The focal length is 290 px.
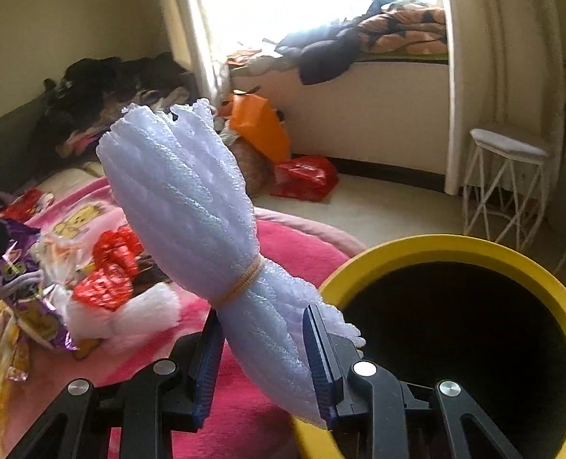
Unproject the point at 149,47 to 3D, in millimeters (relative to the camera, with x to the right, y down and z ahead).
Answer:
(-1160, -1657, 2036)

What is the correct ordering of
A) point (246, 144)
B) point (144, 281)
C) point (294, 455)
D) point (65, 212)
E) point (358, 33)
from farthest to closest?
point (246, 144) → point (358, 33) → point (65, 212) → point (144, 281) → point (294, 455)

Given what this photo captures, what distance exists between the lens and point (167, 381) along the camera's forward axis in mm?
66

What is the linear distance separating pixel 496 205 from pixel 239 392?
54.42 inches

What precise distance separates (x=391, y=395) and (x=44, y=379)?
1.104 feet

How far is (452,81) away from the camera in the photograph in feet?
2.759

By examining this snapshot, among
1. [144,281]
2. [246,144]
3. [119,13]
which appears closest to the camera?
[144,281]

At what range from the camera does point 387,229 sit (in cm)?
118.3

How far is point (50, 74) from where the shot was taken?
4.916ft

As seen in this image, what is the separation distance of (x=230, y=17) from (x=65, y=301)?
7.132 feet

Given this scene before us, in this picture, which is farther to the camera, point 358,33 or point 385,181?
point 385,181

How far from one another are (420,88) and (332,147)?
0.629 meters

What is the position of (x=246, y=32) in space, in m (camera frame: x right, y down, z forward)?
(-0.255, -1.546, 1.876)

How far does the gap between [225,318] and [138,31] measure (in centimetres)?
295.6

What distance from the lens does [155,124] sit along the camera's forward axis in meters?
0.082

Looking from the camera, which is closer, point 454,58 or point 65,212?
point 65,212

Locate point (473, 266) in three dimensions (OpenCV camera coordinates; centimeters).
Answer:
(19.1, 3.4, 24.4)

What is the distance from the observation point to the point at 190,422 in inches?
2.27

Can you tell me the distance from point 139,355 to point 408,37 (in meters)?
1.430

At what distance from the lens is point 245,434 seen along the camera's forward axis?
7.12 inches

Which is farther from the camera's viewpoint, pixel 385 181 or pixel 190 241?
pixel 385 181

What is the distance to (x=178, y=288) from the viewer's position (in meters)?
0.314

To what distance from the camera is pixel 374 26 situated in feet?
3.524
